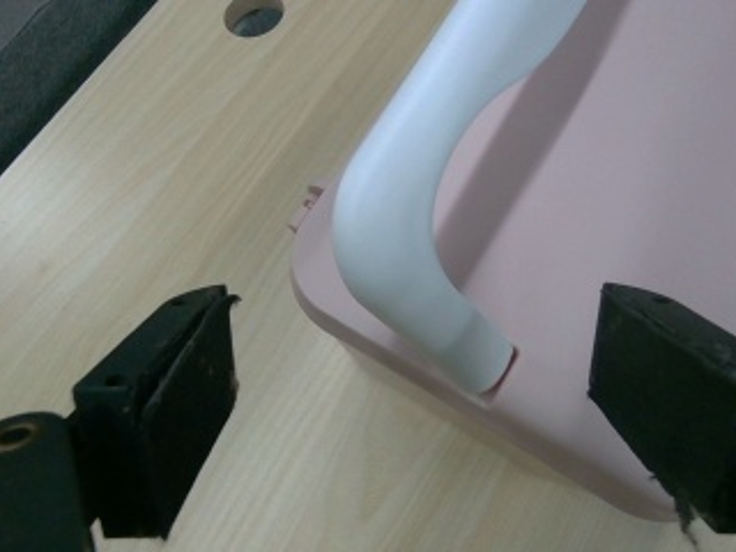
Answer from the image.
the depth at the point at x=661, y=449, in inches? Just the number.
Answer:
3.1
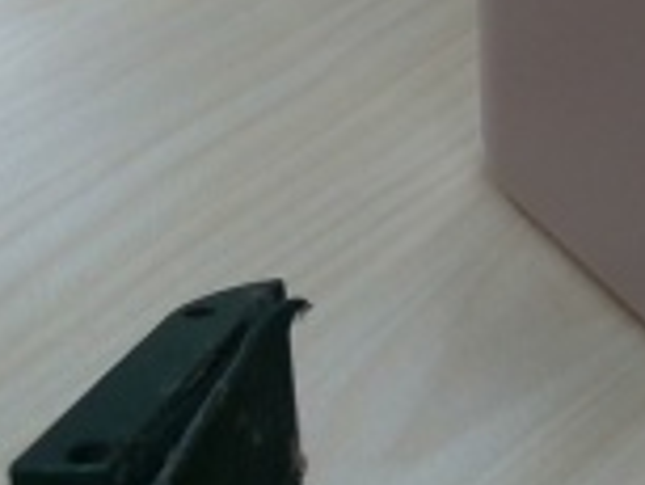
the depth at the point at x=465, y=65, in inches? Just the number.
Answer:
11.6
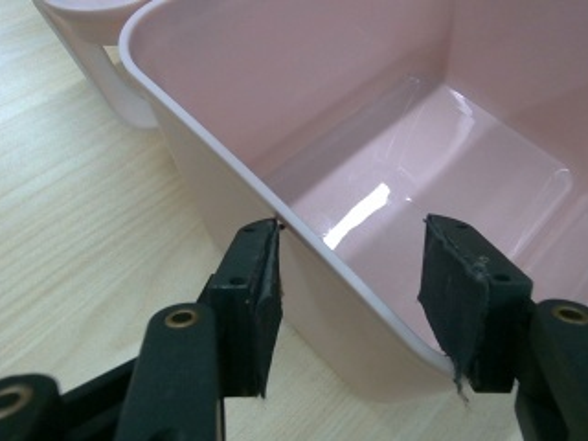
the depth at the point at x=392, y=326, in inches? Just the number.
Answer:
3.1
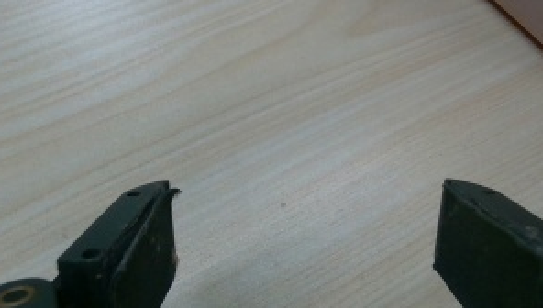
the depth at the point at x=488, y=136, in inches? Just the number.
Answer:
6.3
